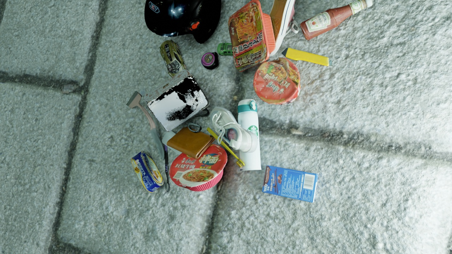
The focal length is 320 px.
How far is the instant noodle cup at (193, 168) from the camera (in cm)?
103.8
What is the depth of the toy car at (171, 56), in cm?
117.9
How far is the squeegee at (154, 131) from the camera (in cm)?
115.5
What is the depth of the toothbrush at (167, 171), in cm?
115.7
